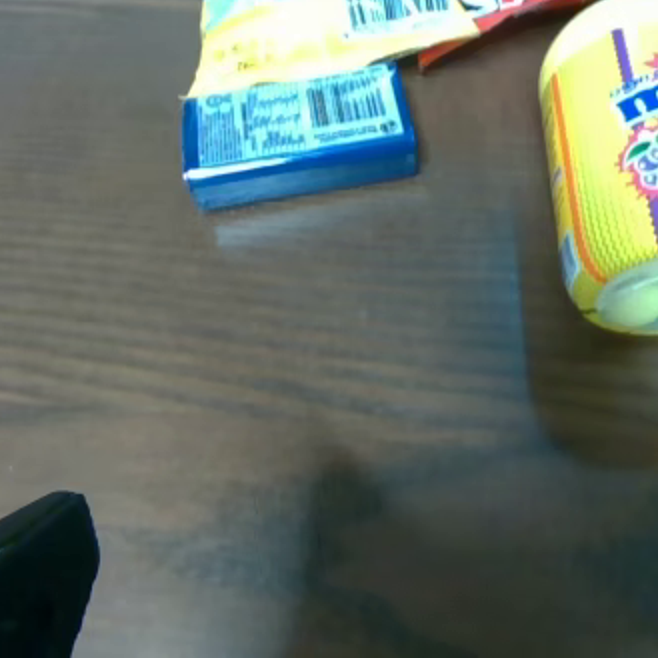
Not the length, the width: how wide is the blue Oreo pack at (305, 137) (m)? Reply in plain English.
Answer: To fit around the blue Oreo pack at (305, 137), the fingers should spread 0.039 m.
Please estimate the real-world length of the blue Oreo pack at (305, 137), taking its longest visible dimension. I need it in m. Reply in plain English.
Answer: The estimate for the length of the blue Oreo pack at (305, 137) is 0.076 m.
